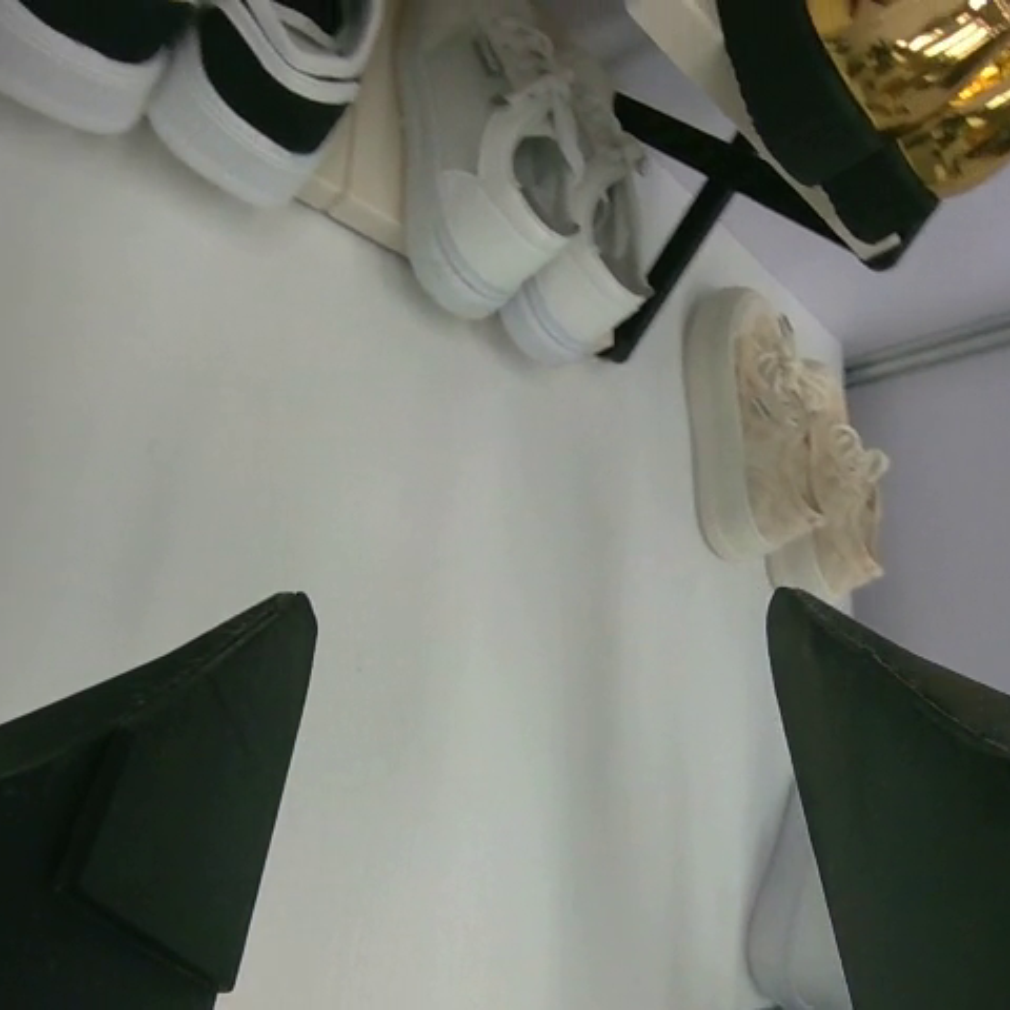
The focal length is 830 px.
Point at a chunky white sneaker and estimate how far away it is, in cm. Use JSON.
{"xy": [491, 131], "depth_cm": 43.8}
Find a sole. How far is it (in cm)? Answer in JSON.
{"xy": [196, 125], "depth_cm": 34.3}
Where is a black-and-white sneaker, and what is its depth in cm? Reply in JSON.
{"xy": [257, 89], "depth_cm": 33.4}
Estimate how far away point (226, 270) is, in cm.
41.4
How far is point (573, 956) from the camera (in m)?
0.506
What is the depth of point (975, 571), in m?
0.872
